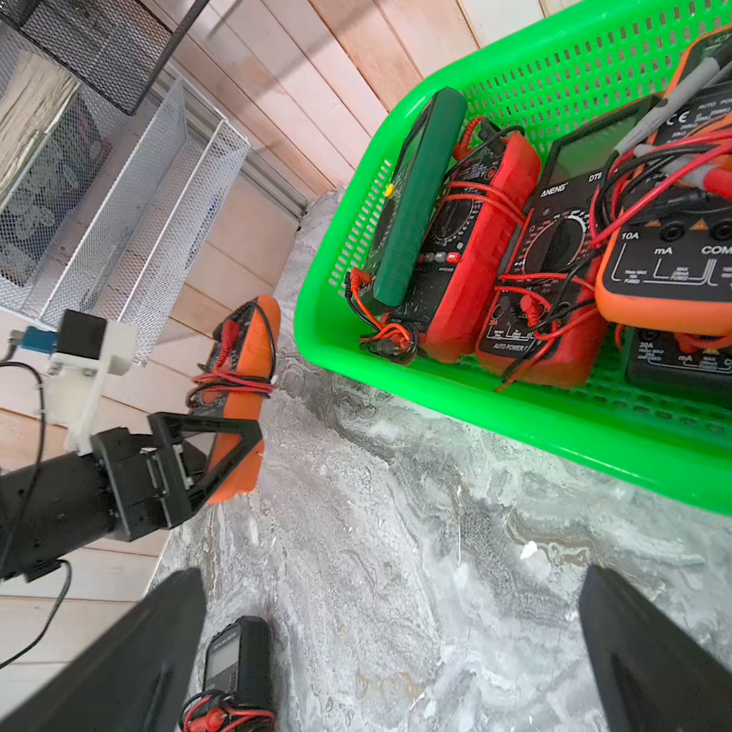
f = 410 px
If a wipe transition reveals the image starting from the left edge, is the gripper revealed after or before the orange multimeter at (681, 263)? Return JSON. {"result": "before"}
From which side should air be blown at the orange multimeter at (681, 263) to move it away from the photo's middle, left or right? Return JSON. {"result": "left"}
